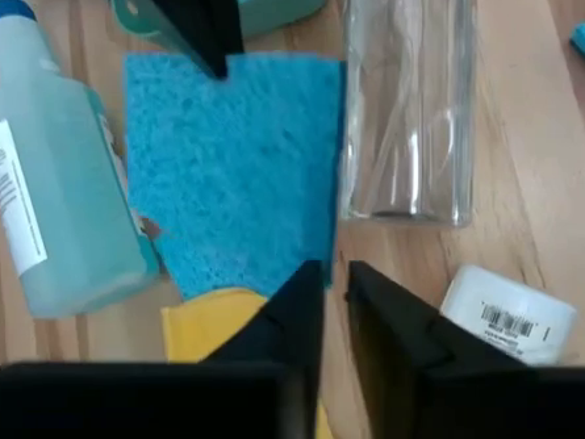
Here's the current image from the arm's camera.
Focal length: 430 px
What's the straight-line gap from fingertip to the blue sponge seen at [233, 141]? No need to be exact.
Answer: 5 cm
